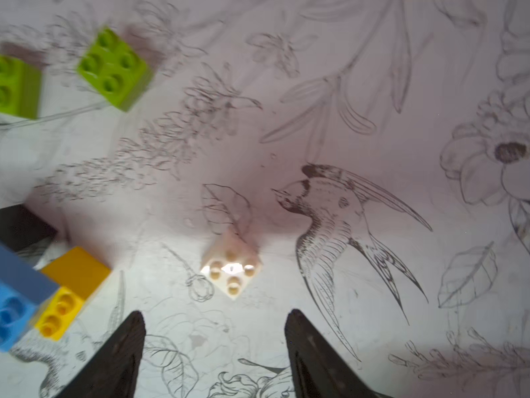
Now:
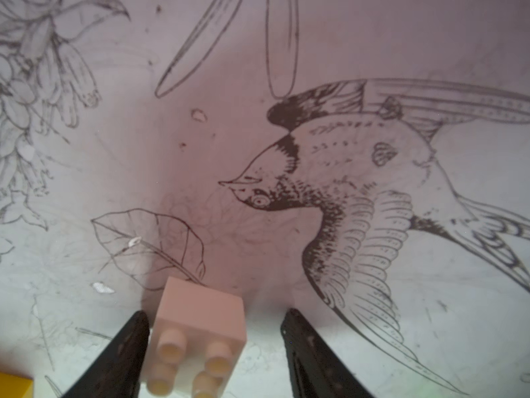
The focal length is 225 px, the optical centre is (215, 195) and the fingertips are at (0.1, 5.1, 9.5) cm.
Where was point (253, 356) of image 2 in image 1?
[252, 295]
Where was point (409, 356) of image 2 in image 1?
[335, 323]
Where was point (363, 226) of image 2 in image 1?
[328, 234]
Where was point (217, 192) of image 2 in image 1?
[268, 193]
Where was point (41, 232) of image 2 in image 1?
[174, 180]
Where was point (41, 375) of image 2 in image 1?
[118, 269]
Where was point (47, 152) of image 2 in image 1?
[200, 145]
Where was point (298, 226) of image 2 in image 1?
[299, 223]
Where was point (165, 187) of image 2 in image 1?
[246, 181]
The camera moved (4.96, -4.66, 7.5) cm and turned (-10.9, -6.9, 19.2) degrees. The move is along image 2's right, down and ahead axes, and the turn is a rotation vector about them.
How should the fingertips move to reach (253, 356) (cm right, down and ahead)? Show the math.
Same point in image 1: (252, 295)
Lens distortion: small
Corrected for the turn = (252, 295) rotated by (10.9, 6.9, -19.2) degrees = (301, 229)
Shift in y = 229 − 356 = -127 px
Pixels from centre = 229 − 195 = 34 px
Depth = (focal length × move down − pixels from centre × move ahead) ÷ shift = (225 × (-4.66) − 34 × 7.5) ÷ (-127) = (-1048.5 − 255) ÷ (-127) = -1303.5 ÷ (-127) = 10.3 cm
Right of the camera ≈ 1.7 cm
Down from the camera ≈ 6.9 cm
From the fingertips = (right, down, depth) − fingertips = (1.7, 6.9, 10.3) − (0.1, 5.1, 9.5) = (1.6, 1.8, 0.8) cm
Would closing now pinch that exact spot? no
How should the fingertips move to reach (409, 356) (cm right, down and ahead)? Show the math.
Same point in image 1: (335, 323)
Lens distortion: small
Corrected for the turn = (335, 323) rotated by (10.9, 6.9, -19.2) degrees = (392, 230)
Shift in y = 230 − 356 = -126 px
Pixels from centre = 230 − 195 = 35 px
Depth = (focal length × move down − pixels from centre × move ahead) ÷ shift = (225 × (-4.66) − 35 × 7.5) ÷ (-126) = (-1048.5 − 262.5) ÷ (-126) = -1311 ÷ (-126) = 10.4 cm
Right of the camera ≈ 9.0 cm
Down from the camera ≈ 6.9 cm
From the fingertips = (right, down, depth) − fingertips = (9.0, 6.9, 10.4) − (0.1, 5.1, 9.5) = (8.9, 1.8, 0.9) cm
Would closing now pinch that exact spot? no
